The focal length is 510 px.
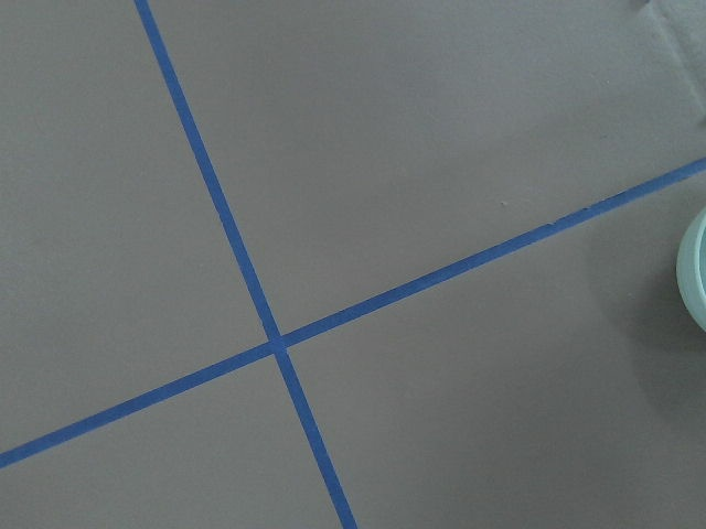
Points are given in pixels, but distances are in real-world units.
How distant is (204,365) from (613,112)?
1.259ft

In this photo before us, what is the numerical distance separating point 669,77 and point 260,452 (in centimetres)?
44.6

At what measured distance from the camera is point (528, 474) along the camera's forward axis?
0.380 m

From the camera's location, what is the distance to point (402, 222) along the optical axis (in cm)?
40.4

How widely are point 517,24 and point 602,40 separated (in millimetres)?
73

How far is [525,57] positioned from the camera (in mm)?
425

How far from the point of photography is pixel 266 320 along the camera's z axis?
1.283ft

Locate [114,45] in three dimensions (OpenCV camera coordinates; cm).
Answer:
(-19.6, -18.2, 41.8)

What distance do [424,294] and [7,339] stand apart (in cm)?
31.7

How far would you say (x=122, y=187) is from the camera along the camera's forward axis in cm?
40.2

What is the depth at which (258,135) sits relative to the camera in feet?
1.348

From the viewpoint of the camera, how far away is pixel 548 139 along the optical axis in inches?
16.38

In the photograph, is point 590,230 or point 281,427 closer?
point 281,427

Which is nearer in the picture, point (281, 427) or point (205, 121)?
point (281, 427)

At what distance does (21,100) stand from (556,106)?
433 millimetres

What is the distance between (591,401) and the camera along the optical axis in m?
0.388

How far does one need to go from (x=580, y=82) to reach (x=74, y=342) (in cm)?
45.1

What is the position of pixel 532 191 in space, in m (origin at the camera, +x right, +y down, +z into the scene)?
(0.143, -0.061, 0.410)

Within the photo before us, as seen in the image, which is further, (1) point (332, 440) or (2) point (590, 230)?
(2) point (590, 230)

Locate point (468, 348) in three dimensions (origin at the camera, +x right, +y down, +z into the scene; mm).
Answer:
(87, 62, 392)

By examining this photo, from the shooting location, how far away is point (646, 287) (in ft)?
1.316
